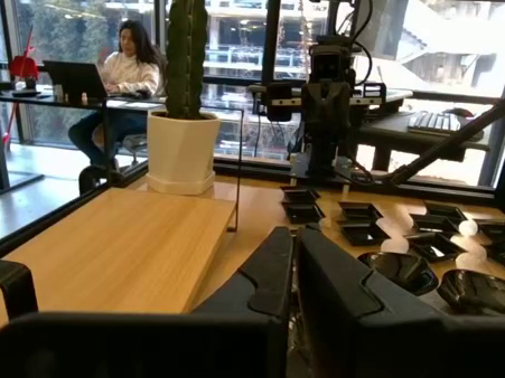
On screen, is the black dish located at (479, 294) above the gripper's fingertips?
No
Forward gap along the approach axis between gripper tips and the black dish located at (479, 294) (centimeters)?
24.5 centimeters
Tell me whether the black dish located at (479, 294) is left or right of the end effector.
Right
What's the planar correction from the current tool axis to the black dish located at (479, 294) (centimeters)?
Right by 24.8 centimeters, down by 20.7 centimeters
